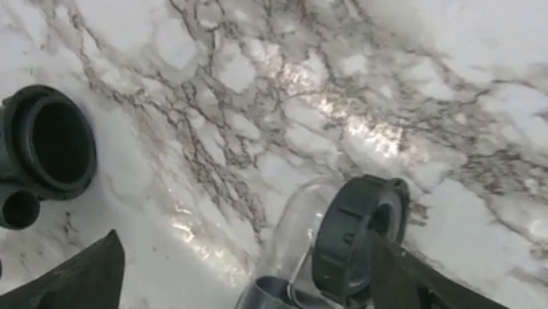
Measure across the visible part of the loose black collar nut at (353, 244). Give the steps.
Actual size: about 6.5 cm
Edges: (325, 296), (390, 179)
Apparent size = sqrt((390 - 325)^2 + (296 - 179)^2) = 134 px
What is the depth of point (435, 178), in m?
0.279
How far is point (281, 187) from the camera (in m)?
0.303
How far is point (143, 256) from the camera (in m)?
0.329
